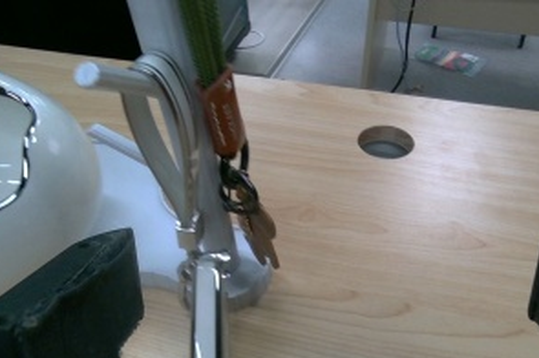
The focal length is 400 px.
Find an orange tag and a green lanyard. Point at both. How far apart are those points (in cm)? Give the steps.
Orange tag: at (221, 114), depth ~ 16.2 cm
Green lanyard: at (203, 35), depth ~ 14.0 cm
Offset in the image plane ~ 2.2 cm
Depth offset = 16.2 - 14.0 = 2.2 cm
Total distance = sqrt(offset in the image plane**2 + depth offset**2) = sqrt(2.2**2 + 2.2**2) = 3.1 cm
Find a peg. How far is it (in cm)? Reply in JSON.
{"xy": [112, 77], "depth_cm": 11.5}
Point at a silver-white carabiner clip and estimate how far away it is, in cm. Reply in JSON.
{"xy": [207, 344], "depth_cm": 18.0}
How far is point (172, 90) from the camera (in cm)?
15.0
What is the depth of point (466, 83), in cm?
165.6
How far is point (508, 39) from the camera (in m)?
1.929
